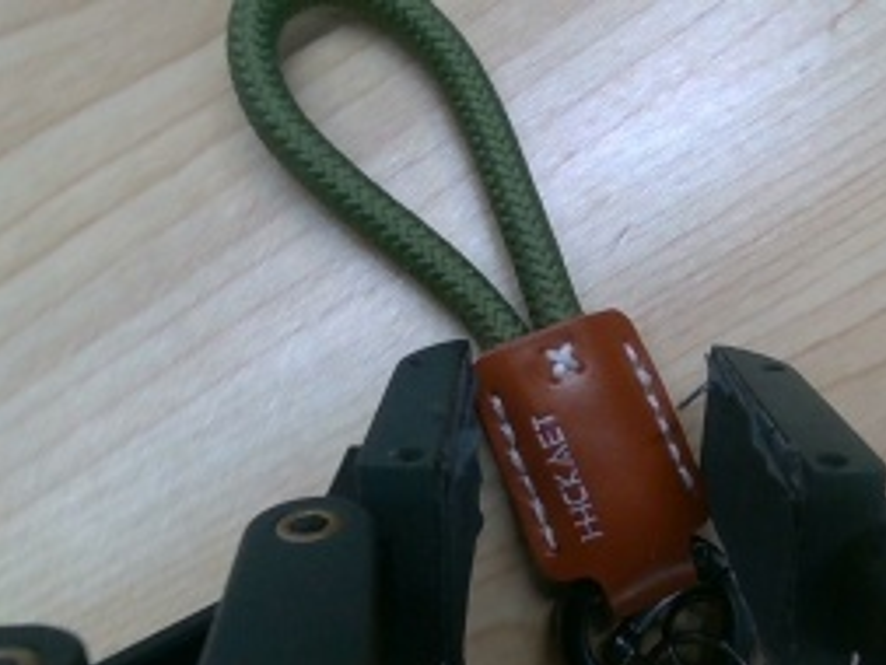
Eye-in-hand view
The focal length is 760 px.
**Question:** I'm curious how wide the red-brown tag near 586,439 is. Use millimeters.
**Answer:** 23 millimeters.

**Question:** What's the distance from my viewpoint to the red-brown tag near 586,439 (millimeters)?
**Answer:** 95 millimeters.

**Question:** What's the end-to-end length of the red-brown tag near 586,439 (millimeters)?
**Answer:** 37 millimeters.

